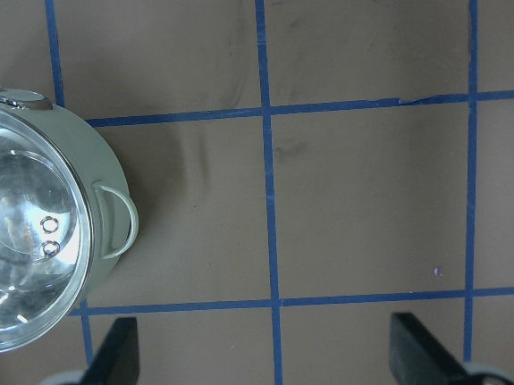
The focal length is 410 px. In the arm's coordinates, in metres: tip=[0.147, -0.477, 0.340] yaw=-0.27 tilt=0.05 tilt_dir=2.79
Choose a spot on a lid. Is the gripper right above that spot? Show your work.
Lid: at (16, 215)
Spot straight below the gripper: (254, 193)
Gap right in the picture ≈ -0.253 m
Gap up in the picture ≈ -0.010 m
Picture right, in the arm's axes = (cos(yaw), sin(yaw)) = (cos(-0.27), sin(-0.27)) = (0.964, -0.267)
Picture up, in the arm's axes = (-sin(yaw), cos(yaw)) = (0.267, 0.964)
Move = gap right × picture right + gap up × picture up = -0.253 × (0.964, -0.267) + (-0.010) × (0.267, 0.964) = (-0.247, 0.058) m
Target = tip + move = (0.147, -0.477) + (-0.247, 0.058) = (-0.100, -0.419) m
Distance to move = √((-0.247)² + 0.058²) = 0.254 m
Lined up (within 0.02 m)? 0.254 ≥ 0.02, so no
